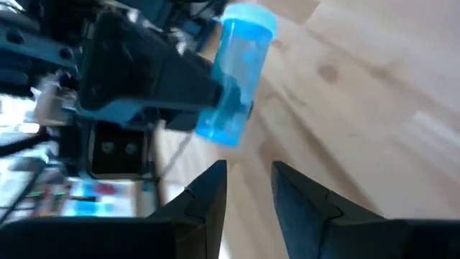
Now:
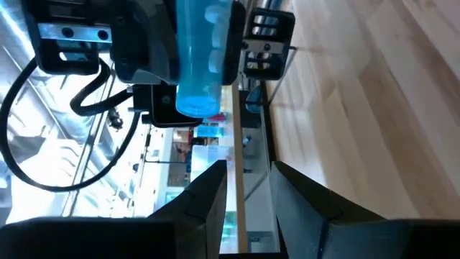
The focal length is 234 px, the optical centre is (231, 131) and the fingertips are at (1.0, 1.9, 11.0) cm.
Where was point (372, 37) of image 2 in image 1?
[266, 122]
